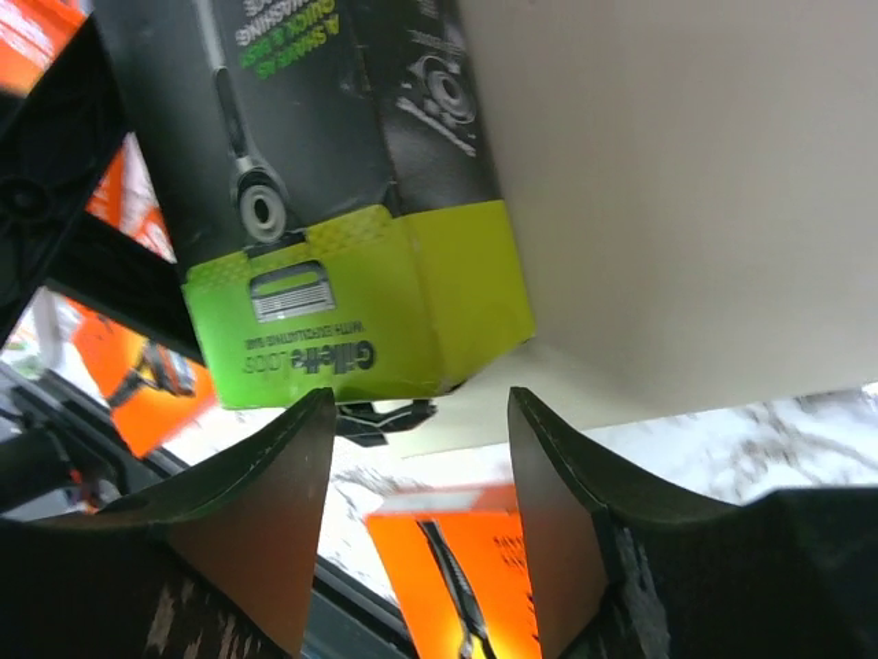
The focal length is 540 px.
The side-to-side move that centers the gripper on the black Gillette razor pack near (x=343, y=275) is 1.9 cm to the left.
The approach depth from the fingertips to the black Gillette razor pack near (x=343, y=275) is about 1.8 cm.
